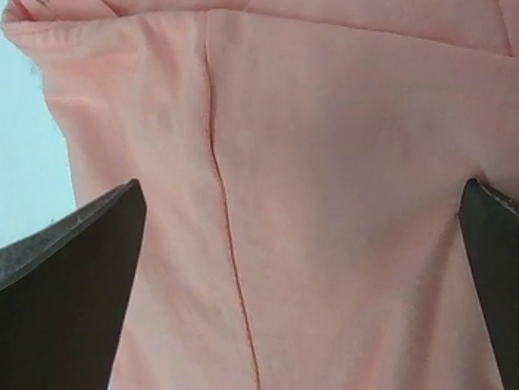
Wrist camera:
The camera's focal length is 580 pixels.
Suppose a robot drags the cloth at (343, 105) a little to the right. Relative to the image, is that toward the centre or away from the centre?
away from the centre
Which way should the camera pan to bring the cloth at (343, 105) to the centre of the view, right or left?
right
